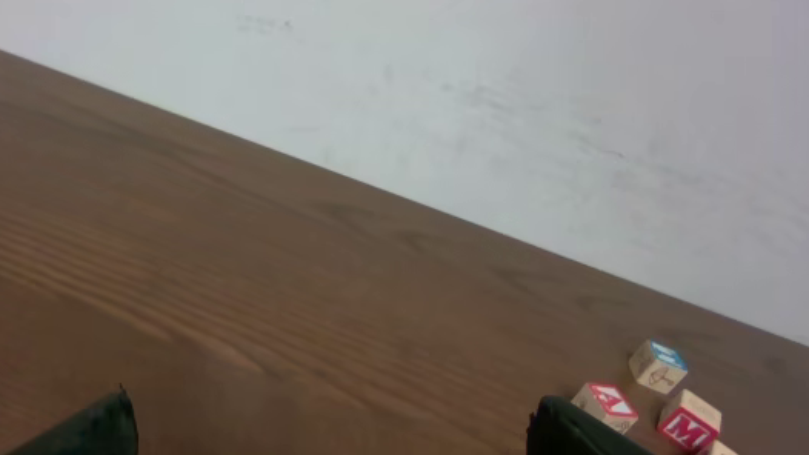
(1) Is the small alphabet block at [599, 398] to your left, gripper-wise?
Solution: no
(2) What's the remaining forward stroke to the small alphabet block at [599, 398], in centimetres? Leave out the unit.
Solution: 20.1
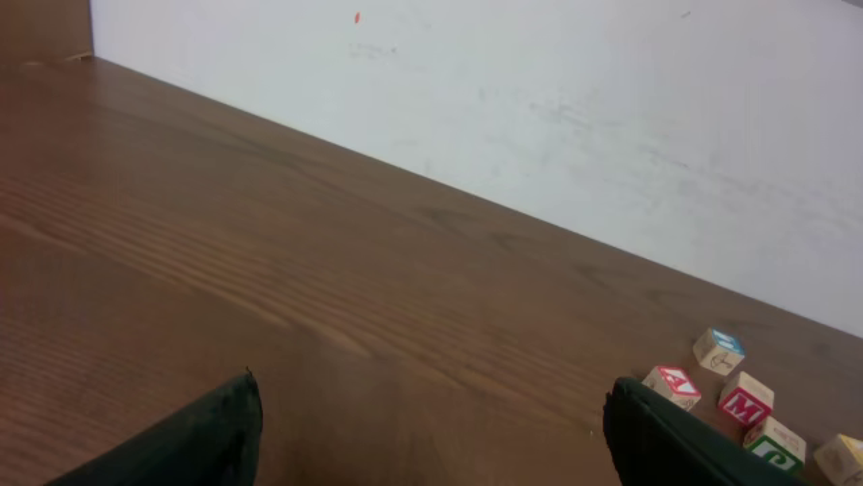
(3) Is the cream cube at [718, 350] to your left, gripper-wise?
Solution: no
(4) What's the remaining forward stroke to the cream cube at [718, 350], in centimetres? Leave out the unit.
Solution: 26.9
